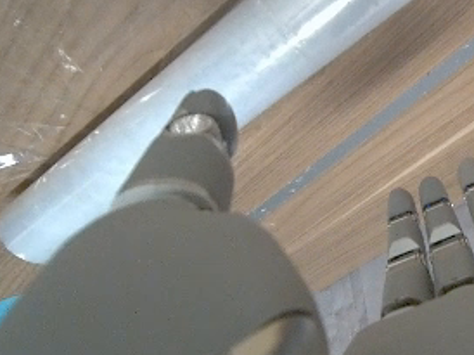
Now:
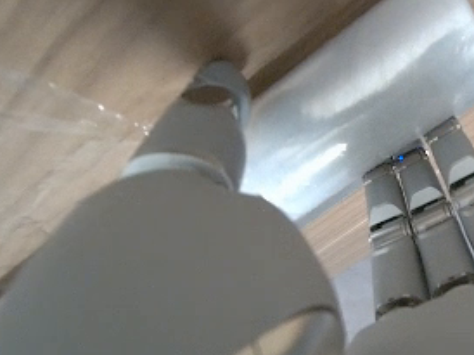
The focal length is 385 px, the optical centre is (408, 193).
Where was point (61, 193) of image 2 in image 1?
[139, 36]
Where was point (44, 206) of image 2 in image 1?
[126, 48]
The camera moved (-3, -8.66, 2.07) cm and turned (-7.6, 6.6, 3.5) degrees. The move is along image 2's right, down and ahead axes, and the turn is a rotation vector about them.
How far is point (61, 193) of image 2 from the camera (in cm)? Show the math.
Match in image 1: (139, 36)
Lens distortion: small, but non-square pixels can throw off triangulation
Depth by eye ≈ 14.4 cm
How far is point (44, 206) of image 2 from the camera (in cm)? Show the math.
Match in image 1: (126, 48)
Lens distortion: small, but non-square pixels can throw off triangulation
Depth by eye ≈ 14.6 cm
